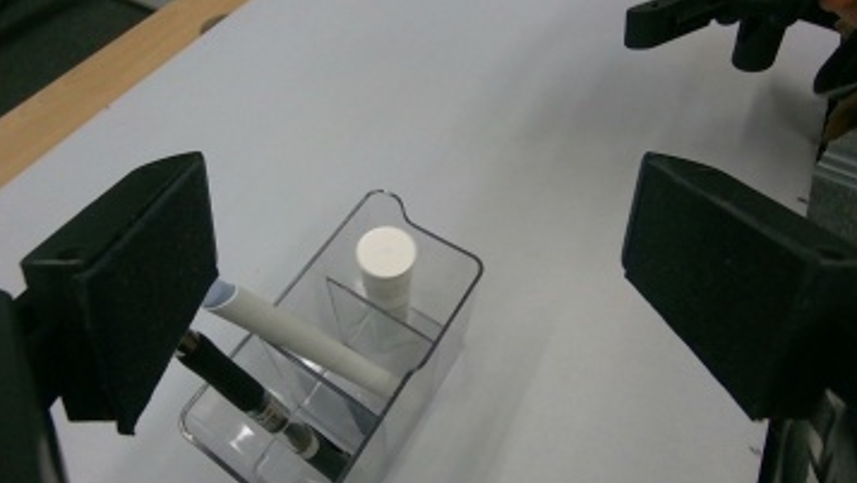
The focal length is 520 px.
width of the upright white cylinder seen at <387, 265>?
2.2 centimeters.
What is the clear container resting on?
A pale tabletop
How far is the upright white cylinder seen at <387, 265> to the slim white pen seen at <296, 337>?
5.0 centimeters.
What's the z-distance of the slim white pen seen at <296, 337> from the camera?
20.4 centimeters.
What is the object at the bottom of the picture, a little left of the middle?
It is a clear plastic organizer with divided compartments.
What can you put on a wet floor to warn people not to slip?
A wet floor sign
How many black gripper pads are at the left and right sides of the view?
Two
